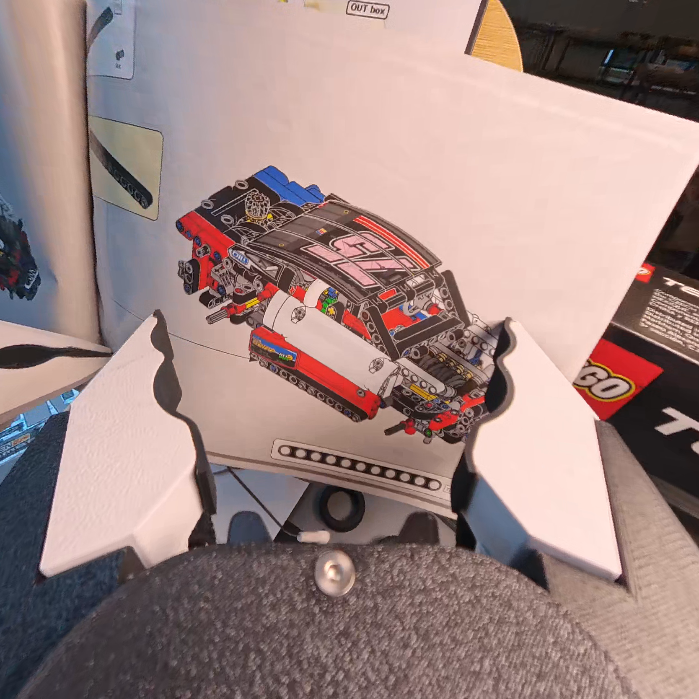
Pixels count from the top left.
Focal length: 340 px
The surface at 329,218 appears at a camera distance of 0.128 metres.
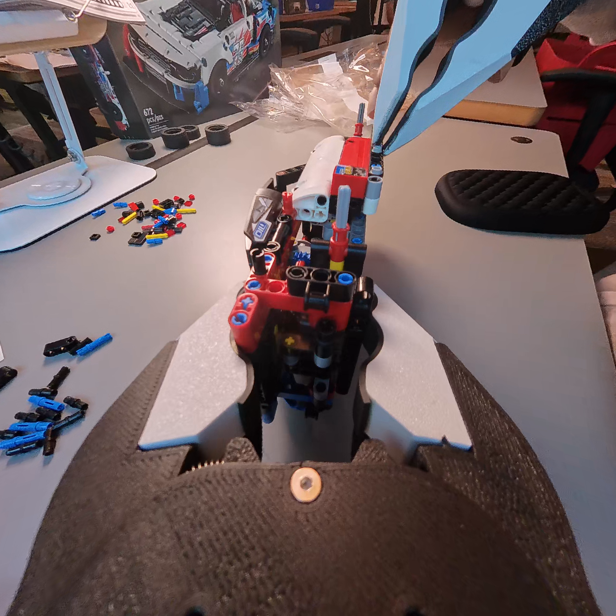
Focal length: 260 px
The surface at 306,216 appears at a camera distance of 0.131 metres.
